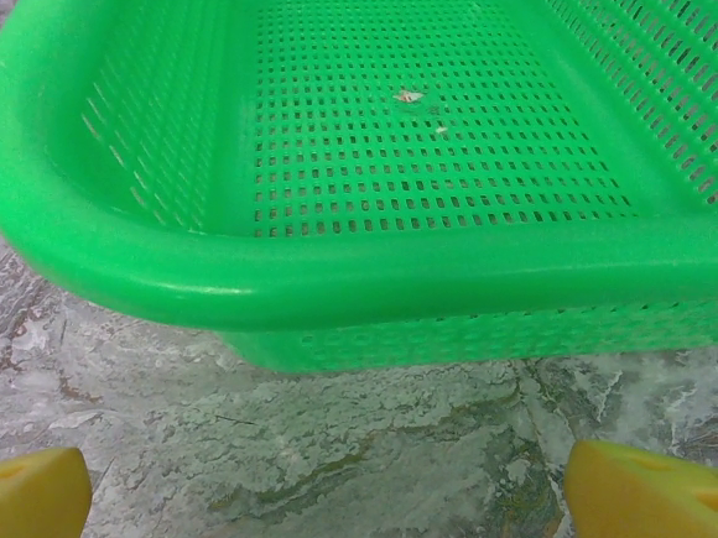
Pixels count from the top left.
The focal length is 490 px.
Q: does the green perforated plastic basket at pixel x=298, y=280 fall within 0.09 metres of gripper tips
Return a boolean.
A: true
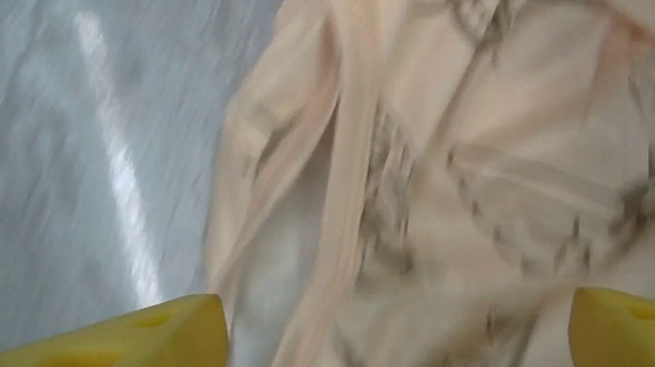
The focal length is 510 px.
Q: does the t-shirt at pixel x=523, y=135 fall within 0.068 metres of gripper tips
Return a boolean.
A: false
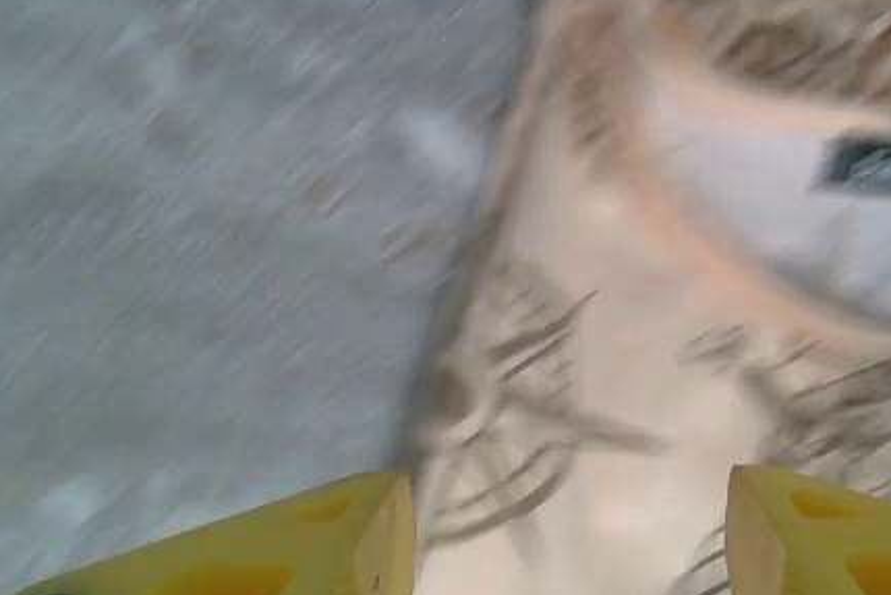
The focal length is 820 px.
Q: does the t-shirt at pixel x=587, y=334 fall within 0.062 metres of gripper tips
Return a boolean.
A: false
